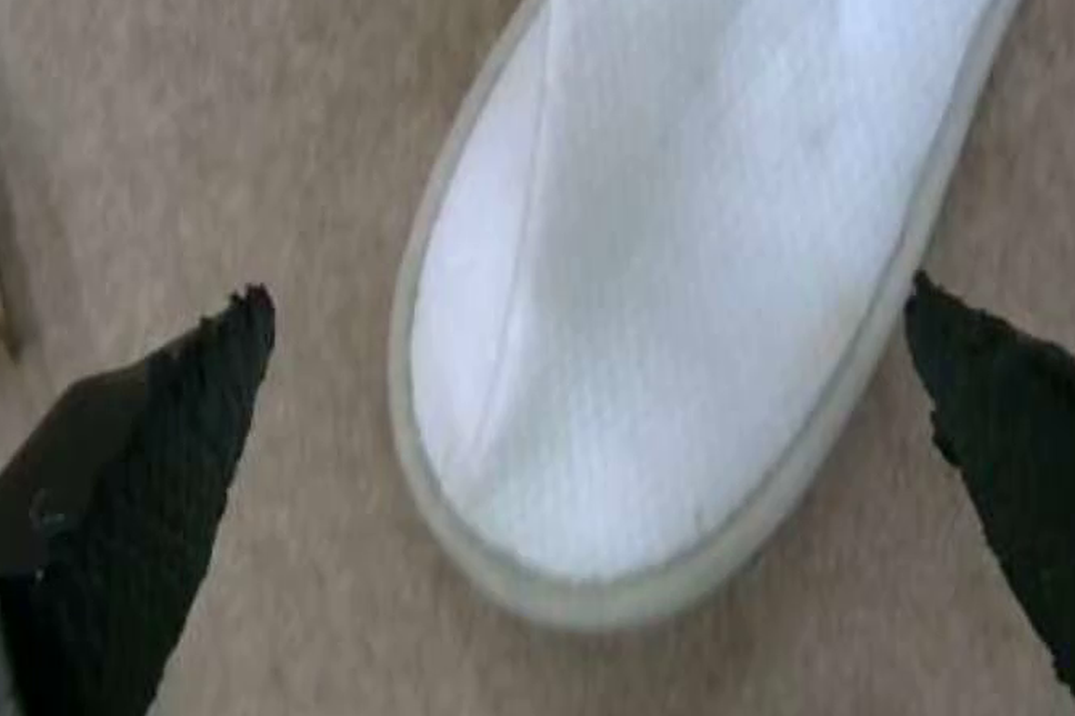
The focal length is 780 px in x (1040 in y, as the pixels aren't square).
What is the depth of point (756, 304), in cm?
16.2
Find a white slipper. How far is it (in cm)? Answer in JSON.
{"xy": [688, 182], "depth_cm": 16.4}
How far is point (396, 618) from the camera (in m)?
0.216
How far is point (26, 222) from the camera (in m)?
0.271
